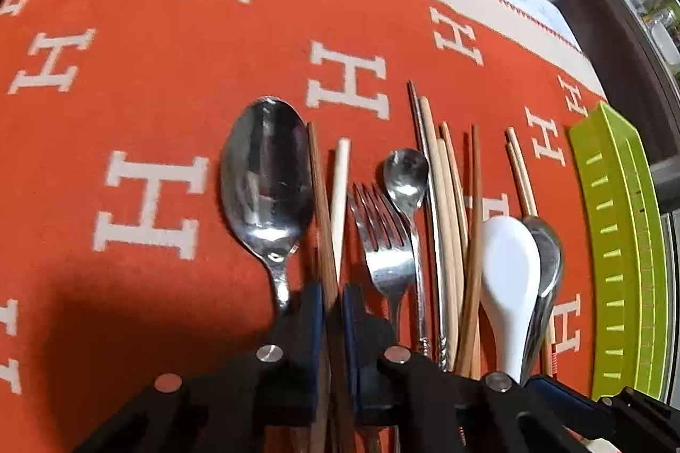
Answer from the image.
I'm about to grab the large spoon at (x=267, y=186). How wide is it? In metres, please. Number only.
0.036

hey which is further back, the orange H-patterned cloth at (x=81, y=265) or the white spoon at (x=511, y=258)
white spoon

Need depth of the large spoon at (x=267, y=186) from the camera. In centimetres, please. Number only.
12.1

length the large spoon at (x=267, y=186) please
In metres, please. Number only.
0.077

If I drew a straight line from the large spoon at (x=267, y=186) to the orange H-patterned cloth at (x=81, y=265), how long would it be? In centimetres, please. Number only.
8.8

